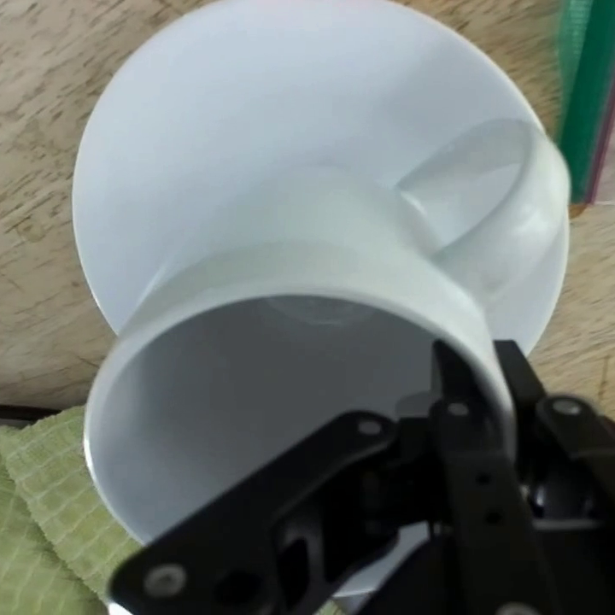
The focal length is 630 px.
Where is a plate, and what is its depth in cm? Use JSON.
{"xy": [274, 86], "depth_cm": 19.6}
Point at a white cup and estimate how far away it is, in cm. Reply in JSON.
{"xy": [278, 336], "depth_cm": 22.3}
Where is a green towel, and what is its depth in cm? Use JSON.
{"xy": [1, 543], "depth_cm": 27.0}
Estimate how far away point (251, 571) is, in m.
0.09
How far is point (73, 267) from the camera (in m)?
0.25
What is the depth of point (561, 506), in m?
0.12
